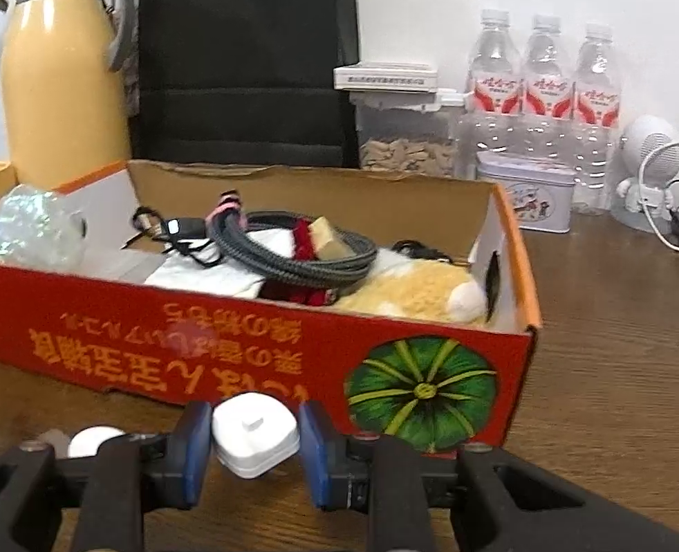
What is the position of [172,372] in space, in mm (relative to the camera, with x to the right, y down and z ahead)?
(-75, 44, 220)

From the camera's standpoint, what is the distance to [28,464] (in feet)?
0.234

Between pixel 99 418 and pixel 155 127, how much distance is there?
450mm

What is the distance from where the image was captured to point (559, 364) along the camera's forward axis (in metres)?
0.284

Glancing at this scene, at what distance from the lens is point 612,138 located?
52.8 centimetres

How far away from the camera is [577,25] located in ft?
1.721

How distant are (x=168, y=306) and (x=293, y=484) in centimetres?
9.0

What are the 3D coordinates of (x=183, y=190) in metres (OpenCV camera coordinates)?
(-0.136, -0.076, 0.435)

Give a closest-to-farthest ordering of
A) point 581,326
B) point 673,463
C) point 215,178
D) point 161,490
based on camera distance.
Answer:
1. point 161,490
2. point 673,463
3. point 581,326
4. point 215,178

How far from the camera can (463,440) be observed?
0.654 ft

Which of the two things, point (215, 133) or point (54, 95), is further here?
point (215, 133)

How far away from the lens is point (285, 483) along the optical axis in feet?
0.650

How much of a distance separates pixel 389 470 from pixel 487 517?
0.068 ft

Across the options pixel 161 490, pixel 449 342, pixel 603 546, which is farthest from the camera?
pixel 449 342

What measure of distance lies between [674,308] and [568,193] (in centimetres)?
17.4

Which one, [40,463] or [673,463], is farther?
[673,463]

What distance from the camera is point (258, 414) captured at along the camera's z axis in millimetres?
132

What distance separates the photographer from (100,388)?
0.787 feet

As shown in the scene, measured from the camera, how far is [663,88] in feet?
1.729

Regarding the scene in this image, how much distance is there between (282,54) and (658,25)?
47.3cm

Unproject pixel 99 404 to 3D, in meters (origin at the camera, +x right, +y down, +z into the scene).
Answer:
(-0.120, 0.065, 0.234)

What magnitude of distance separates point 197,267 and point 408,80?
0.298 metres

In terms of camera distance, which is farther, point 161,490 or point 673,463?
point 673,463
